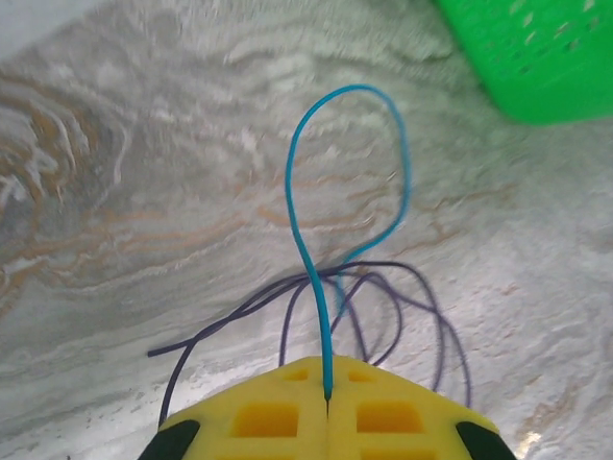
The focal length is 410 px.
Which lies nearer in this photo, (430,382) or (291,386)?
(291,386)

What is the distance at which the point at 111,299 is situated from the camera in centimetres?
13.4

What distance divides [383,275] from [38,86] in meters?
0.143

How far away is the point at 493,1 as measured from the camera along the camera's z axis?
0.175 m

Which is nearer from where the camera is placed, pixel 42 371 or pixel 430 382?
pixel 42 371

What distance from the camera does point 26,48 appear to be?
0.438ft

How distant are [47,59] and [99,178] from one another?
0.139ft

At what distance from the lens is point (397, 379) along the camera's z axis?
0.254 ft

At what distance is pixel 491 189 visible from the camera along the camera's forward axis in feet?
0.680

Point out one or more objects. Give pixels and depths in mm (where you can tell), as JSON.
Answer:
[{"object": "table", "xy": [107, 163], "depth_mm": 139}, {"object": "blue cable", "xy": [349, 88]}]

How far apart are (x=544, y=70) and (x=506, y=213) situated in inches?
2.79

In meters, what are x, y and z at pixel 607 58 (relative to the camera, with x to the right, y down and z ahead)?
(0.112, -0.064, 0.146)

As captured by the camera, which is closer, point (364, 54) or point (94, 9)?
point (94, 9)

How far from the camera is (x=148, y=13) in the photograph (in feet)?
0.493

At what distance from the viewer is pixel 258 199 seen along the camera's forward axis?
0.158 m

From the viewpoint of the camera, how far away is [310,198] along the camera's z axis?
166 mm

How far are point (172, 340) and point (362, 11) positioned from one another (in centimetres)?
16.5

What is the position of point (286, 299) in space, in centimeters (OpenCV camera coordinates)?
(-0.8, 2.7, 15.7)
